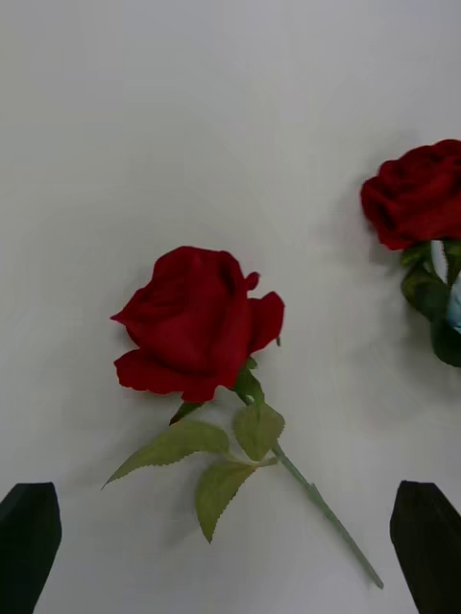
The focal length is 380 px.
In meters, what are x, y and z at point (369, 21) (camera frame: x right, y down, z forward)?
(0.117, -0.237, 0.309)

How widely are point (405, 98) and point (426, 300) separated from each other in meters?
0.181

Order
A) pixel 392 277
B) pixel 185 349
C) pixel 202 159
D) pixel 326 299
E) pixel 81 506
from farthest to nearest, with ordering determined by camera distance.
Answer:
pixel 392 277, pixel 326 299, pixel 202 159, pixel 81 506, pixel 185 349

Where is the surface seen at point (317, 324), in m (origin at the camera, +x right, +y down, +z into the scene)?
(0.066, 0.013, 0.281)

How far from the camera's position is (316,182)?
282 millimetres

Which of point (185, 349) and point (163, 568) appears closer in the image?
point (185, 349)

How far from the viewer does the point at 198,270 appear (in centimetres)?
18.6

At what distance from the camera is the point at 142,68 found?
224mm

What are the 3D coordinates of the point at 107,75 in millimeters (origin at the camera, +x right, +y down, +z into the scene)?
(-70, -133, 214)

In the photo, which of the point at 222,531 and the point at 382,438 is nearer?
the point at 222,531

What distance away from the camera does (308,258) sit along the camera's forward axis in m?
0.278

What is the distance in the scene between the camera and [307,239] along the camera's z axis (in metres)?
0.278

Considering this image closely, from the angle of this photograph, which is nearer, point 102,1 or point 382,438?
point 102,1

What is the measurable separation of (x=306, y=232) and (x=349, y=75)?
0.138 m

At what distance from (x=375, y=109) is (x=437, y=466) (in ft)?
1.056

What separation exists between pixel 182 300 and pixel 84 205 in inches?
3.32

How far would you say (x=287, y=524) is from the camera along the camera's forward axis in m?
0.268

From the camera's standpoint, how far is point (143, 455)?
21.4 centimetres

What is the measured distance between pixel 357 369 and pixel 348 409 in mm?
32

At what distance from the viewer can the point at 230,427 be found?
0.248 m

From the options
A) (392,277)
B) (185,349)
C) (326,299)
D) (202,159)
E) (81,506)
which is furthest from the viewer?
(392,277)

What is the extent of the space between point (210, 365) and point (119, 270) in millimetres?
80

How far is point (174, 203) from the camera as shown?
0.232 metres
